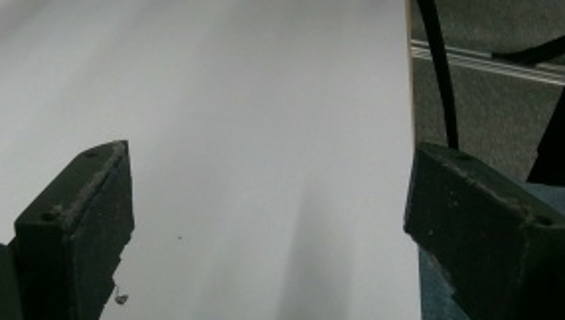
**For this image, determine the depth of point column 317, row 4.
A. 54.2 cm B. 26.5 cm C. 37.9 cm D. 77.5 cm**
B.

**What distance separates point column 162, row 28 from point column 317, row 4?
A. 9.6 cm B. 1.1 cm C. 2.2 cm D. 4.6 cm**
A.

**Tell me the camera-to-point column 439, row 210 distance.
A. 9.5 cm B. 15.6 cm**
A.

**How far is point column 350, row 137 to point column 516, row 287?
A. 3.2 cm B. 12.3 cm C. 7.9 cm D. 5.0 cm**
B.

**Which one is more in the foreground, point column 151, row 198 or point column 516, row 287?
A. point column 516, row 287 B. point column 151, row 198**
A.

